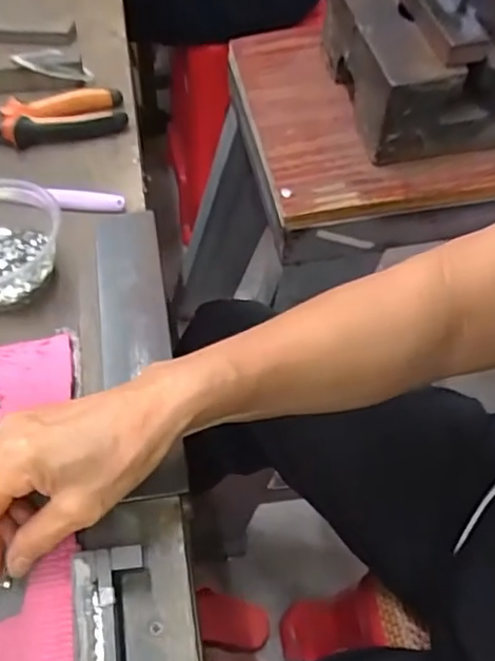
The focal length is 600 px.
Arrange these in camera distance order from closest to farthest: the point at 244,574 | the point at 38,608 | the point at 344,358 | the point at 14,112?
the point at 38,608
the point at 344,358
the point at 14,112
the point at 244,574

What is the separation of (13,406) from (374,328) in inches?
9.24

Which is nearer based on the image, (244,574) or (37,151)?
(37,151)

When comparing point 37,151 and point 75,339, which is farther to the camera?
point 37,151

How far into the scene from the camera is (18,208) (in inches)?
19.49

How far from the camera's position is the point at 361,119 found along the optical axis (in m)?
0.60

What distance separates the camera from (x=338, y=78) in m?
0.67

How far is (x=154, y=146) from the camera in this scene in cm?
166.9

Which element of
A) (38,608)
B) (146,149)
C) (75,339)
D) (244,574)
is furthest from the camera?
(146,149)

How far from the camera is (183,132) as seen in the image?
1394 mm

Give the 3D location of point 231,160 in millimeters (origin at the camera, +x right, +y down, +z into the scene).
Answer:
(-26, -224, 829)

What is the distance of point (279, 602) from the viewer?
38.12 inches

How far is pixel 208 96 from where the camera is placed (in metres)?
1.30

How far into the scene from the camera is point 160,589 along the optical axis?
0.33m

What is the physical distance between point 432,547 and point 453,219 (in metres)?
0.30

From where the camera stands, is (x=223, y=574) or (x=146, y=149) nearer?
(x=223, y=574)

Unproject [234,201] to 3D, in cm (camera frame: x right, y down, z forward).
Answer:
(-2.3, -18.2, 88.4)

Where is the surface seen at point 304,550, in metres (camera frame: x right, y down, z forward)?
(0.093, 0.370, 0.994)

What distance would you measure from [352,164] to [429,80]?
0.09 meters

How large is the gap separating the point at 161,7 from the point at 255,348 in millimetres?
1010

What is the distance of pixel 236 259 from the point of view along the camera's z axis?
40.24 inches

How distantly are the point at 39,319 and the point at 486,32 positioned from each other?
0.44 metres

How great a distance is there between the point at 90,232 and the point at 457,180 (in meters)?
0.33
